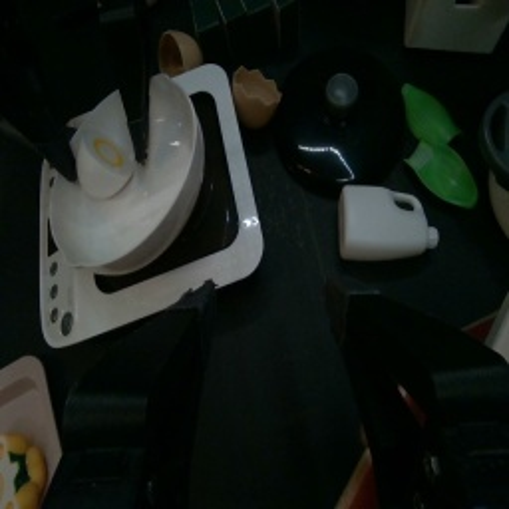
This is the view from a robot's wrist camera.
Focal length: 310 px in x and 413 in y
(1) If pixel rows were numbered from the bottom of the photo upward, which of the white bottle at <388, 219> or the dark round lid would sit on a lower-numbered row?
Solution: The white bottle.
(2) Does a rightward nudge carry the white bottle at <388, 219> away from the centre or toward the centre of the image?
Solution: Away from the centre.
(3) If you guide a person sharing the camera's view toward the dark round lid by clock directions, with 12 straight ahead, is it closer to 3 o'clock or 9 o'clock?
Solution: 3 o'clock.
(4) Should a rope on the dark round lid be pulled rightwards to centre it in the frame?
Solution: No.
